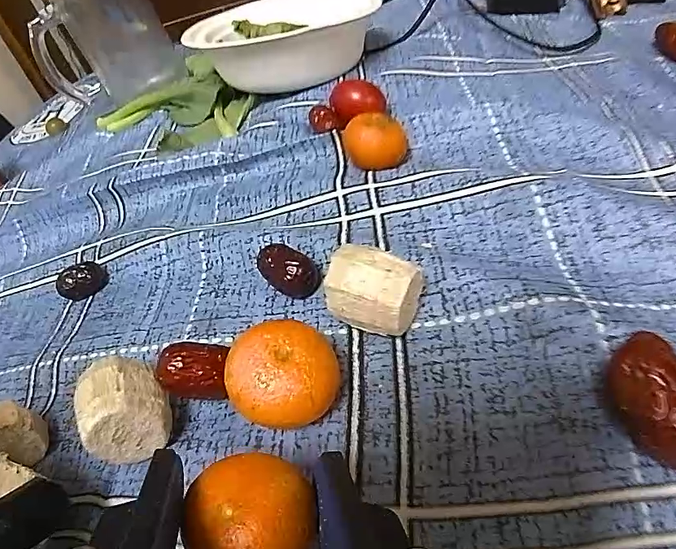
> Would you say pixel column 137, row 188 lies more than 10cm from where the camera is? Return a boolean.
true
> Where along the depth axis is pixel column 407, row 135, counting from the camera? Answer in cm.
26.8cm
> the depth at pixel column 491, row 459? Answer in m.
0.135m
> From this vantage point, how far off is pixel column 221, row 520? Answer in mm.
96mm
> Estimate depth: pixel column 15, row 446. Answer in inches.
6.2in
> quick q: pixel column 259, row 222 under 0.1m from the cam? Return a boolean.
false
